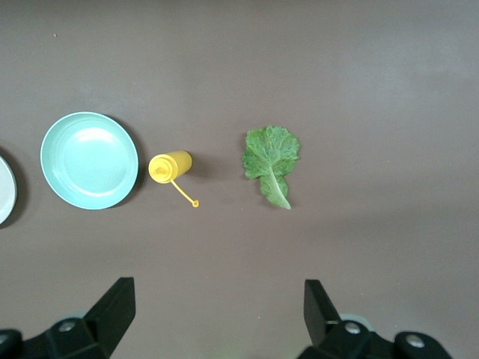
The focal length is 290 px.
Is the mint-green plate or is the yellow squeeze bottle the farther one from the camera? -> Of the mint-green plate and the yellow squeeze bottle, the more distant from the viewpoint is the mint-green plate.
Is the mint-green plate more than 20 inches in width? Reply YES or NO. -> NO
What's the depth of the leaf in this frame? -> Measured from the camera, the leaf is 23.0 inches away.
